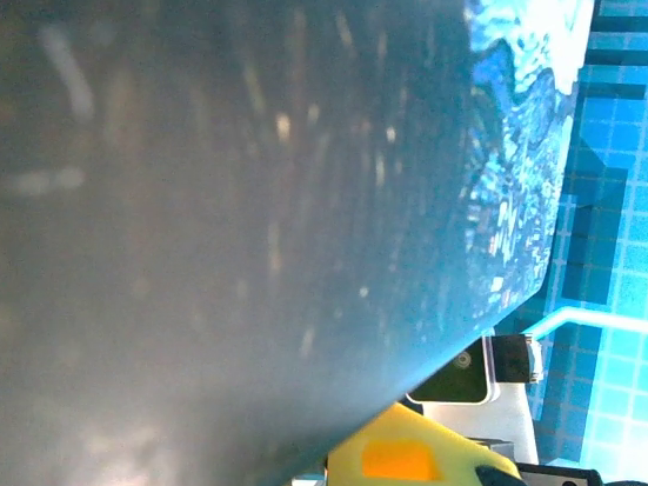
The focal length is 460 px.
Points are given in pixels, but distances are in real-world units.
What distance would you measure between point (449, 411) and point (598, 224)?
48.6cm

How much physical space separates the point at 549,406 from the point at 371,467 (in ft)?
2.080

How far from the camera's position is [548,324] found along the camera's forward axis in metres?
0.610

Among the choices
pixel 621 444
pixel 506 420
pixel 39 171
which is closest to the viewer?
pixel 39 171

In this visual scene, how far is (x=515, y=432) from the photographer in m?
0.216

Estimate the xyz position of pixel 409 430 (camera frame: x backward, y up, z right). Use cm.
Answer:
(-7.1, -2.9, 1.3)

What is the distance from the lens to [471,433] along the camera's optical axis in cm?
22.1

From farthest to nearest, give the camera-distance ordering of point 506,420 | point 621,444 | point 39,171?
point 621,444 > point 506,420 > point 39,171

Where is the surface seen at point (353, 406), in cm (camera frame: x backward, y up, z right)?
(-6.2, -2.2, 0.4)

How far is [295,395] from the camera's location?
5.1 centimetres

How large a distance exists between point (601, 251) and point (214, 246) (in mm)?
668

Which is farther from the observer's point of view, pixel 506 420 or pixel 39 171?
pixel 506 420

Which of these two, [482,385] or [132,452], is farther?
[482,385]

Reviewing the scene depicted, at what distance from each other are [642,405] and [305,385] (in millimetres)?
682

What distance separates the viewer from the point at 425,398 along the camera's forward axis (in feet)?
0.749

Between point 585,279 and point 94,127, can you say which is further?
point 585,279

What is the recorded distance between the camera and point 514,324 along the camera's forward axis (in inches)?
24.41

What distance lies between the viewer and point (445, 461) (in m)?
0.063

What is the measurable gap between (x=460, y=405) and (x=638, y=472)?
513mm

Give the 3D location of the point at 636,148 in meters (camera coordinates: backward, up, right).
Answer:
(-0.595, 0.120, 0.397)

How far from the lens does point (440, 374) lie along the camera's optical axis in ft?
0.752

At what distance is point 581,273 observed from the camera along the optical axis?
60.3cm

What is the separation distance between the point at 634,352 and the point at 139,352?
69.0 centimetres
